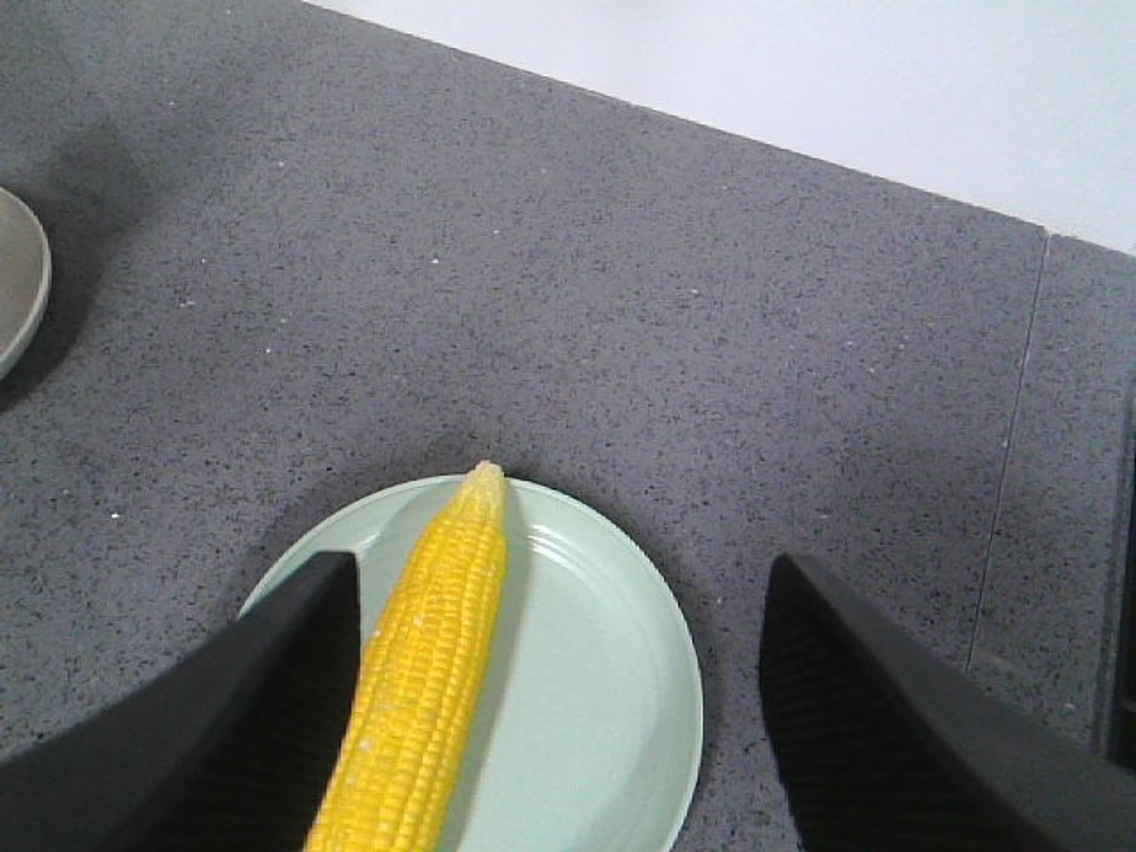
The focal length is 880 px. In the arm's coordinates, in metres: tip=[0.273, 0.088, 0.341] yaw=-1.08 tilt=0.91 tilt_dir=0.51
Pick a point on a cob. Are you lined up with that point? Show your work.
Cob: pixel (423, 661)
Spot straight below the gripper: (557, 814)
Error right in the picture: about -0.051 m
Error up in the picture: about 0.047 m
Picture right, in the arm's axes = (cos(yaw), sin(yaw)) = (cos(-1.08), sin(-1.08)) = (0.471, -0.882)
Picture up, in the arm's axes = (-sin(yaw), cos(yaw)) = (0.882, 0.471)
Move = error right * picture right + error up * picture up = -0.051 * (0.471, -0.882) + 0.047 * (0.882, 0.471) = (0.017, 0.067) m
Target = tip + move = (0.273, 0.088) + (0.017, 0.067) = (0.290, 0.155) m
Distance to move = sqrt(0.017^2 + 0.067^2) = 0.069 m
Lined up (within 0.02 m)? 0.069 >= 0.02, so no
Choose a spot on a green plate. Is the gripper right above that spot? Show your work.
Green plate: pixel (586, 744)
Spot straight below the gripper: (557, 814)
Error right in the picture: about 0.010 m
Error up in the picture: about 0.024 m
Picture right, in the arm's axes = (cos(yaw), sin(yaw)) = (cos(-1.08), sin(-1.08)) = (0.471, -0.882)
Picture up, in the arm's axes = (-sin(yaw), cos(yaw)) = (0.882, 0.471)
Move = error right * picture right + error up * picture up = 0.010 * (0.471, -0.882) + 0.024 * (0.882, 0.471) = (0.026, 0.002) m
Target = tip + move = (0.273, 0.088) + (0.026, 0.002) = (0.299, 0.090) m
Distance to move = sqrt(0.026^2 + 0.002^2) = 0.026 m
Lined up (within 0.02 m)? 0.026 >= 0.02, so no
